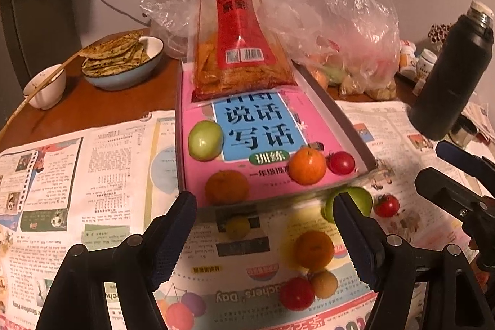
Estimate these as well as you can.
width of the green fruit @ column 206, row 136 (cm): 4.0
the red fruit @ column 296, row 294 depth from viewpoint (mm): 150
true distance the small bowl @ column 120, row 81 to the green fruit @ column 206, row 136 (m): 0.228
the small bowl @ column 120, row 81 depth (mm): 318
